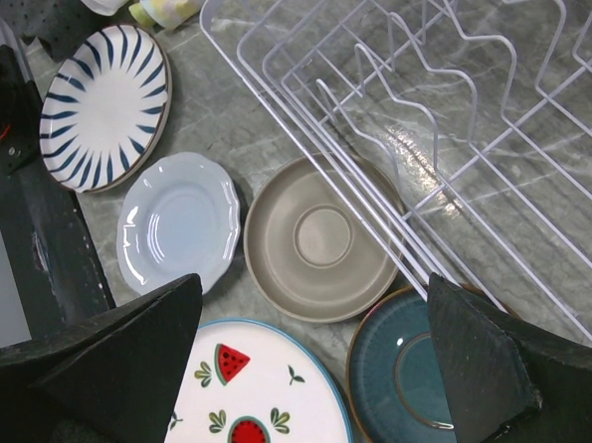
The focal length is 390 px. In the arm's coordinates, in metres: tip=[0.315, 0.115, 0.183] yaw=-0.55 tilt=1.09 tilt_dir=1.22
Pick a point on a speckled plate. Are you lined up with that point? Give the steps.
Speckled plate: at (394, 379)
Where the gripper would land if it went straight down: (394, 296)
Offset right in the picture ≈ -0.004 m
Offset up in the picture ≈ -0.063 m
Picture right, in the arm's axes = (cos(yaw), sin(yaw)) = (cos(-0.55), sin(-0.55)) = (0.853, -0.523)
Picture up, in the arm's axes = (-sin(yaw), cos(yaw)) = (0.523, 0.853)
Move = offset right × picture right + offset up × picture up = -0.004 × (0.853, -0.523) + (-0.063) × (0.523, 0.853) = (-0.036, -0.052) m
Target = tip + move = (0.315, 0.115) + (-0.036, -0.052) = (0.279, 0.063) m
Length of the move = √((-0.036)² + (-0.052)²) = 0.063 m
Lined up (within 0.02 m)? 0.063 ≥ 0.02, so no
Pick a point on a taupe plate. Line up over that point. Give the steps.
Taupe plate: at (316, 263)
Where the gripper would land if it went straight down: (394, 296)
Offset right in the picture ≈ -0.067 m
Offset up in the picture ≈ 0.028 m
Picture right, in the arm's axes = (cos(yaw), sin(yaw)) = (cos(-0.55), sin(-0.55)) = (0.853, -0.523)
Picture up, in the arm's axes = (-sin(yaw), cos(yaw)) = (0.523, 0.853)
Move = offset right × picture right + offset up × picture up = -0.067 × (0.853, -0.523) + 0.028 × (0.523, 0.853) = (-0.043, 0.059) m
Target = tip + move = (0.315, 0.115) + (-0.043, 0.059) = (0.272, 0.174) m
Length of the move = √((-0.043)² + 0.059²) = 0.073 m
Lined up to begin with (within 0.02 m)? 0.073 ≥ 0.02, so no
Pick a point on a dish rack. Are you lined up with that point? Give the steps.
Dish rack: at (493, 108)
Where the gripper would land if it went straight down: (394, 296)
Offset right in the picture ≈ 0.080 m
Offset up in the picture ≈ 0.144 m
Picture right, in the arm's axes = (cos(yaw), sin(yaw)) = (cos(-0.55), sin(-0.55)) = (0.853, -0.523)
Picture up, in the arm's axes = (-sin(yaw), cos(yaw)) = (0.523, 0.853)
Move = offset right × picture right + offset up × picture up = 0.080 × (0.853, -0.523) + 0.144 × (0.523, 0.853) = (0.144, 0.081) m
Target = tip + move = (0.315, 0.115) + (0.144, 0.081) = (0.459, 0.196) m
Length of the move = √(0.144² + 0.081²) = 0.165 m
Lined up (within 0.02 m)? 0.165 ≥ 0.02, so no
